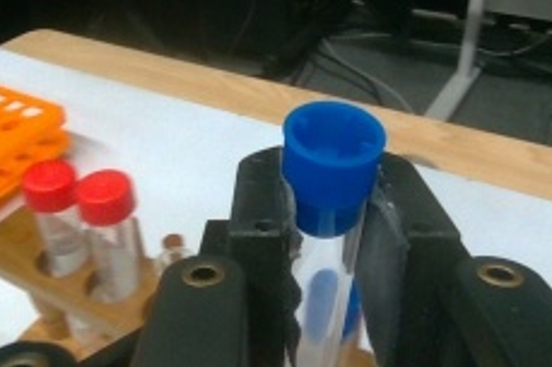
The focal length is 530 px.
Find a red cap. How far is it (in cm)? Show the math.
Location: (104, 194)
Edges: (78, 203), (132, 192)
Apparent span = √((132 - 78)² + (203 - 192)²) = 55 px
Physical span ≈ 1.9 cm
Distance from the camera = focal length · physical span / apparent span = 530 · 1.9 / 55 = 18.3 cm
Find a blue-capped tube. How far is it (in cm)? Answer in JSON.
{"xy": [336, 136], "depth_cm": 7.7}
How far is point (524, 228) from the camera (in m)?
0.34
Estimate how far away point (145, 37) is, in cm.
173.3
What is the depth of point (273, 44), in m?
1.74
